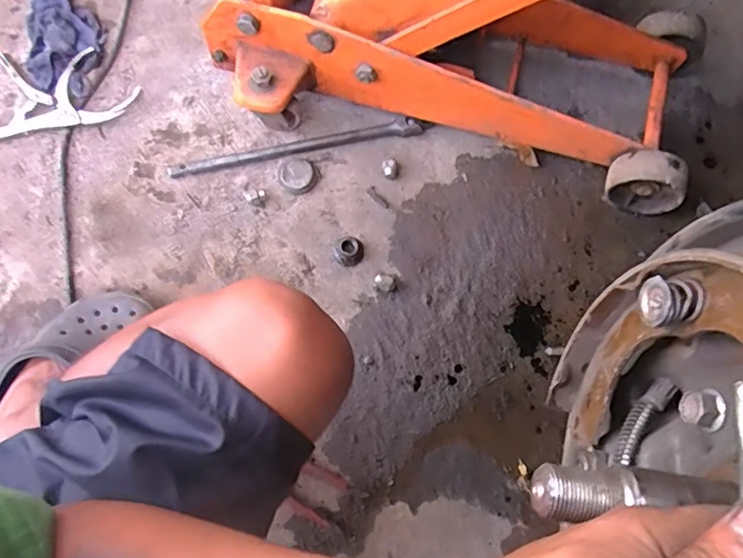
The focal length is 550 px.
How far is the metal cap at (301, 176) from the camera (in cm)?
76.3
